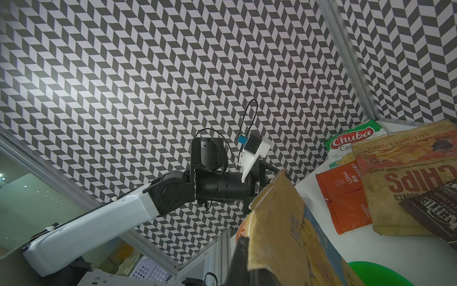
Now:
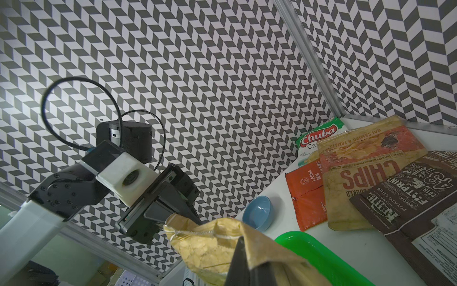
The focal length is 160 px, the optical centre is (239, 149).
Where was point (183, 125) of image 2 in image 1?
[214, 118]
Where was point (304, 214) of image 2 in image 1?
[341, 217]
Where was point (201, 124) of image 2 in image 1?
[232, 118]
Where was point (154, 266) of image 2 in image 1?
[173, 256]
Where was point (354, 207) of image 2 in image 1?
[404, 211]
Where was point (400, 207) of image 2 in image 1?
out of view
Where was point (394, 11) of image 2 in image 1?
out of view
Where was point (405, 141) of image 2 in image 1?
out of view
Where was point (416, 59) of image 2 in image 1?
out of view
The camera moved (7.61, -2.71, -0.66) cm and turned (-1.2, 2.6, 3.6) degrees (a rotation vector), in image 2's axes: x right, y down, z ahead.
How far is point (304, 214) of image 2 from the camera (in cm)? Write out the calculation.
Same point in image 1: (341, 217)
Lens distortion: small, but non-square pixels can throw off triangulation
Estimated depth ≈ 41.7 cm
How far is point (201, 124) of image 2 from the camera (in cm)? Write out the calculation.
Same point in image 1: (232, 118)
Lens distortion: small
With the camera's turn undone = (232, 118) rotated by (1.2, -2.6, -3.6) degrees = (223, 115)
Parallax in x = 223 - 201 = 22 px
Pixels from centre = 223 - 239 = -16 px
Depth = (focal length × move right - pixels from centre × move ahead) / parallax = (160 × 7.61 - (-16) × (-0.66)) / 22 = (1217.6 - 10.56) / 22 = 1207.04 / 22 = 54.9 cm
